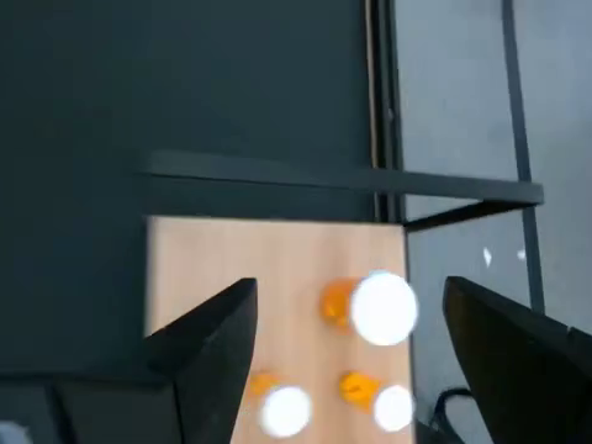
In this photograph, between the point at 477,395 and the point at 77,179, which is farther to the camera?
the point at 77,179

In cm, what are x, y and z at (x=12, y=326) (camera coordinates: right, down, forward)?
(-19.4, 7.1, 27.9)

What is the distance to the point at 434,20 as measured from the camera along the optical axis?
62.35 inches

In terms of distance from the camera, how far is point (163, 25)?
1.127 feet

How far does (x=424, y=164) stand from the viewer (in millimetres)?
1447

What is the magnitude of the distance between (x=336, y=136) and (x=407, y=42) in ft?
4.433

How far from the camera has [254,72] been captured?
363 millimetres

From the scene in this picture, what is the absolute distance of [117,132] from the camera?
31.9 centimetres

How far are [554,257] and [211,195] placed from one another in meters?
1.687

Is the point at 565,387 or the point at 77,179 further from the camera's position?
the point at 77,179

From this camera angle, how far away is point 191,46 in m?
0.349

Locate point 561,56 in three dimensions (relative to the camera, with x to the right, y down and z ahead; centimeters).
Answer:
(123.6, -77.2, 179.6)

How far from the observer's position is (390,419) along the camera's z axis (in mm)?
240

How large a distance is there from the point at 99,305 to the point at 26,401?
0.953ft

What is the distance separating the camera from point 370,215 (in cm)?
37.6

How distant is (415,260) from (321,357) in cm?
114.2

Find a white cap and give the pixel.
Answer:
[374,306]
